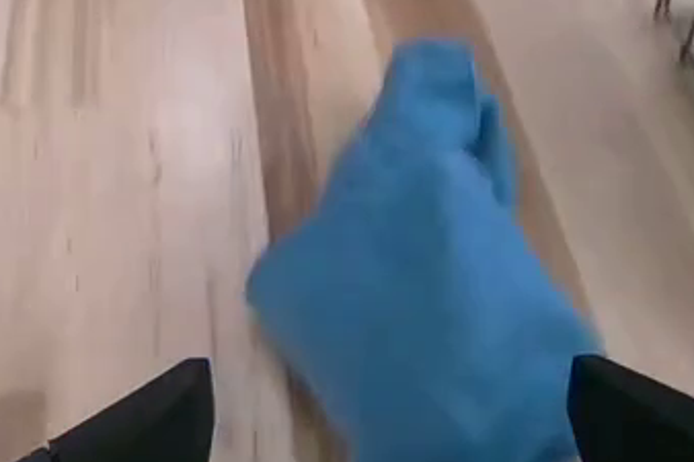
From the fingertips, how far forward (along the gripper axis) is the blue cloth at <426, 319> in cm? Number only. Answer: 2.6
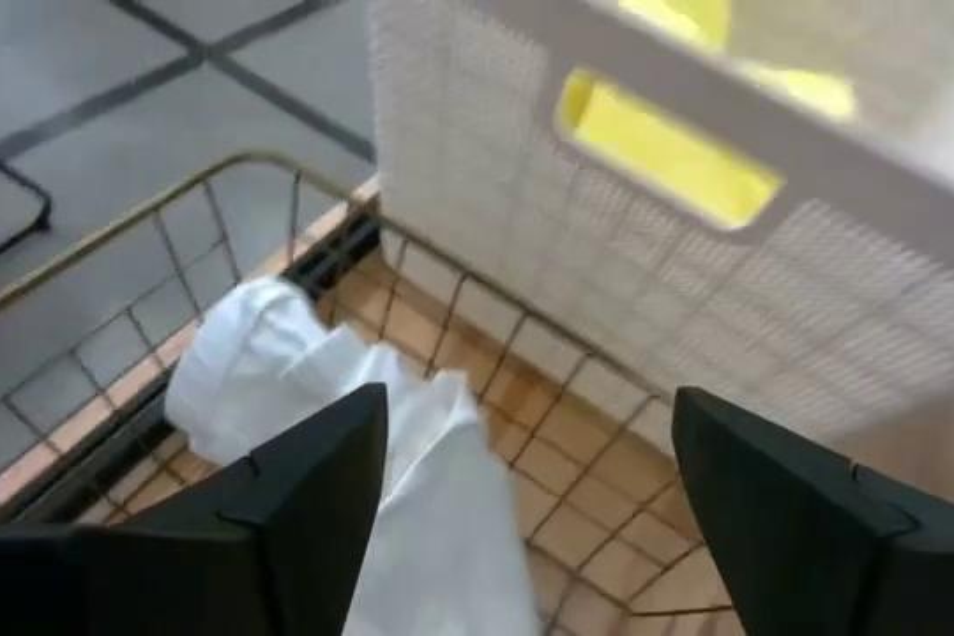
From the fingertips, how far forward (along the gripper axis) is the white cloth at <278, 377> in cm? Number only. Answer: 11.2
